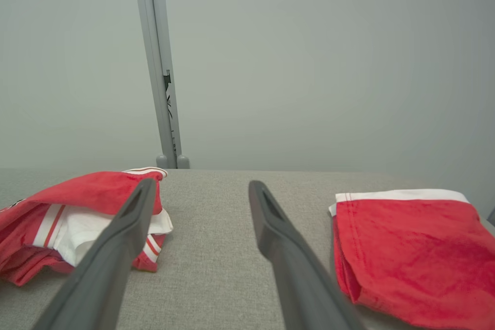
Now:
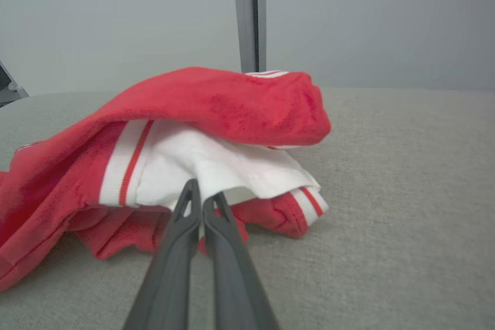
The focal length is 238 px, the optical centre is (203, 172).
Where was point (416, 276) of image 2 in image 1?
[228, 287]
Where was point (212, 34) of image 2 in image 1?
[138, 123]
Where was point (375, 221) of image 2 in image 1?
[214, 259]
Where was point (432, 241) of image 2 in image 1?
[241, 267]
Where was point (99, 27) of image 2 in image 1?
[36, 110]
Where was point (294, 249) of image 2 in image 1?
[166, 282]
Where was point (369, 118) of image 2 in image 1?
[227, 195]
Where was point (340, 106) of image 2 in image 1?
[213, 187]
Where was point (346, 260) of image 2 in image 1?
[194, 283]
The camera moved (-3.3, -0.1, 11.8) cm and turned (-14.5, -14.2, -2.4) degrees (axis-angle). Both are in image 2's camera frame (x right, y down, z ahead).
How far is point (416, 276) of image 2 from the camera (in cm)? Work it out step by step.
Match in image 1: (228, 287)
Lens distortion: too large to triangulate
Depth ≈ 12.1 cm
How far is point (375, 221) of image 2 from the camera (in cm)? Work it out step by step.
Match in image 1: (214, 259)
Lens distortion: small
Without the rotation = (214, 259) rotated by (14.5, 14.2, 2.4) degrees = (270, 199)
Disparity in x = 270 - 375 = -105 px
Pixels from centre = 270 - 203 = 67 px
Depth = (focal length · move right - pixels from centre · move ahead) / disparity = (238 · (-3.3) - 67 · 11.8) / (-105) = (-785.4 - 790.6) / (-105) = -1576 / (-105) = 15.0 cm
